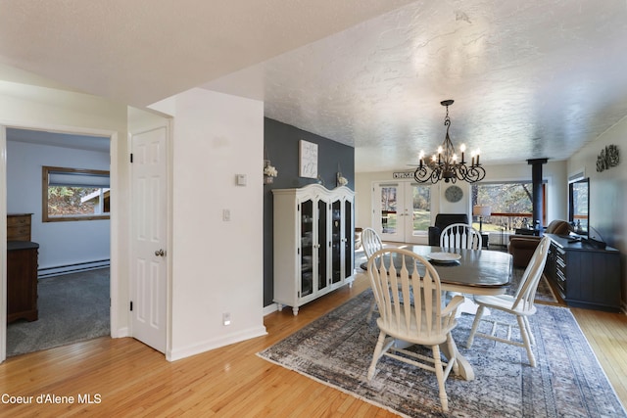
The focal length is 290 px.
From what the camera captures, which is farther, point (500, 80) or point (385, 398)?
point (500, 80)

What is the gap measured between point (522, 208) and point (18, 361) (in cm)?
974

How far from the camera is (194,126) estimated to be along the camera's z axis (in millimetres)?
2516

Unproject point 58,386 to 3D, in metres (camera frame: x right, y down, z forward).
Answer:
(-1.79, 1.24, 2.07)

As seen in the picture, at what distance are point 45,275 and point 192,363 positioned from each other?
4.35 meters

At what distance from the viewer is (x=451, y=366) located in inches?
79.0

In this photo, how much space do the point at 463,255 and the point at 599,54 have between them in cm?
193

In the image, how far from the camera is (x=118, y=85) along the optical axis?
180cm

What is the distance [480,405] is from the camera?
1.85 m

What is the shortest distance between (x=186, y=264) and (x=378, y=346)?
1.66 metres

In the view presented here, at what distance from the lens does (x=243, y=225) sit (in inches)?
111

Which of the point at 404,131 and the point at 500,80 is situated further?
the point at 404,131

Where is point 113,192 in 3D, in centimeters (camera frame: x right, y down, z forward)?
(-189, -16, 279)

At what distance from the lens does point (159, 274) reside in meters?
2.56

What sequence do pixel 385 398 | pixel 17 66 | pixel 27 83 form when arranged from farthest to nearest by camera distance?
pixel 27 83 → pixel 385 398 → pixel 17 66

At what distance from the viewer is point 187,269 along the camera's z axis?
248 cm

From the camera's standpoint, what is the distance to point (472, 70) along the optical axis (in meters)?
2.21

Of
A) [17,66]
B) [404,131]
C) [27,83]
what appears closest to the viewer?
[17,66]

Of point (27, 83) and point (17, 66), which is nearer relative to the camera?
point (17, 66)

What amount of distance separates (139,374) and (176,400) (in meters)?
0.51

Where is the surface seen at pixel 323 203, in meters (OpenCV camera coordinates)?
(0.13, -0.08, 3.81)

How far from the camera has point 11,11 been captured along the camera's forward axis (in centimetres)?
109

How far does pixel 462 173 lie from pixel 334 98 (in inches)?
56.6
